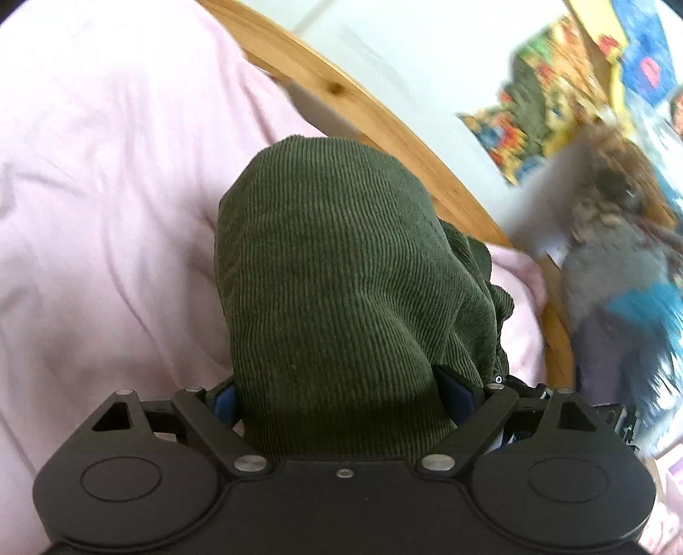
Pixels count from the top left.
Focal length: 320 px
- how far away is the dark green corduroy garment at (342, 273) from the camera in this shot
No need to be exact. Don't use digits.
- Twelve centimetres
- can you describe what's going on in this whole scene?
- a black gripper is holding a bunched-up piece of dark green ribbed cloth over pink bedding. a curved wooden edge runs behind it, with a pale wall beyond. on the right there are blurry colorful pictures and what looks like a pile of stuffed toys or bagged items.
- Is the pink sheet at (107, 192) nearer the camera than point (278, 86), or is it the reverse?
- The pink sheet at (107, 192)
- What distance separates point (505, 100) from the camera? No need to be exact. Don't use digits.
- Forty-eight centimetres
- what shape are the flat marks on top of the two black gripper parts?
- round, like ovals
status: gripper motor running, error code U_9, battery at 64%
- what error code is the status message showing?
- U_9
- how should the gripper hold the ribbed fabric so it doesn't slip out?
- firm, even squeeze from both sides
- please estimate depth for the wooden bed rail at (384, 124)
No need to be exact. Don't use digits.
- Forty-five centimetres
